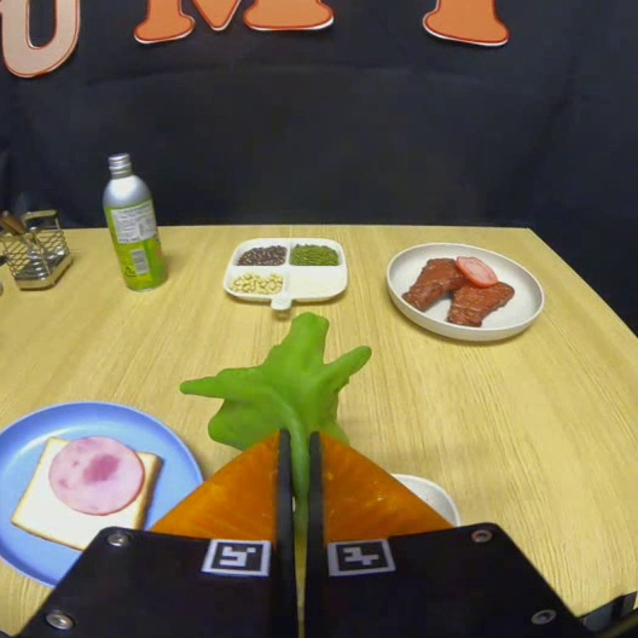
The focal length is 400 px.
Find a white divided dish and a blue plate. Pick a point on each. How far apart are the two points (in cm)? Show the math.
White divided dish: pixel (288, 268), depth ≈ 52.2 cm
Blue plate: pixel (1, 482), depth ≈ 19.8 cm
Difference in the image plane ≈ 29.4 cm
Depth difference = 52.2 − 19.8 = 32.4 cm
Distance = √(difference in the image plane² + depth difference²) = √(29.4² + 32.4²) = 43.8 cm
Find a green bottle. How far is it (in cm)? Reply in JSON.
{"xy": [133, 225], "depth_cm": 45.3}
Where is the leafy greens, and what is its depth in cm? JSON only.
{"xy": [282, 389], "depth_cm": 16.0}
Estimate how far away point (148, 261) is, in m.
0.49
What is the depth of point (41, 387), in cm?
33.1
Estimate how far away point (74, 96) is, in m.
0.66
